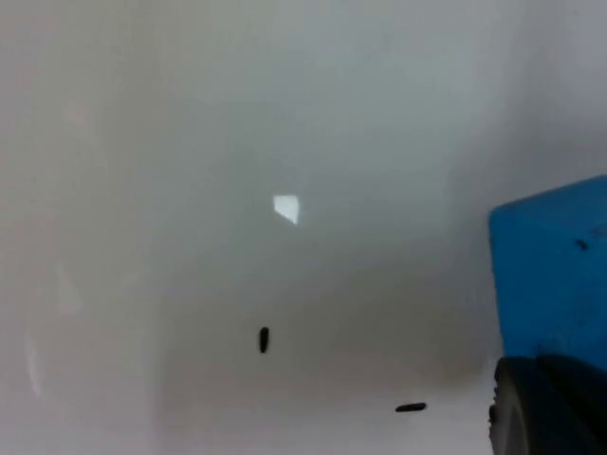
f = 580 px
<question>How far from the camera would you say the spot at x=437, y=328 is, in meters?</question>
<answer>0.138</answer>
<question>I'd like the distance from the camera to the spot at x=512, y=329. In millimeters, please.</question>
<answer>134</answer>
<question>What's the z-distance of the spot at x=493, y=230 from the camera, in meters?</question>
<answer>0.136</answer>
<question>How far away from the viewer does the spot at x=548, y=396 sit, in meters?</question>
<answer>0.098</answer>
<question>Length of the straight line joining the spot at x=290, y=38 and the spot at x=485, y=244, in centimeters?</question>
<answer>6.6</answer>
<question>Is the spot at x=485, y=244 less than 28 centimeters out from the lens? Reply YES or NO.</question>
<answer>YES</answer>
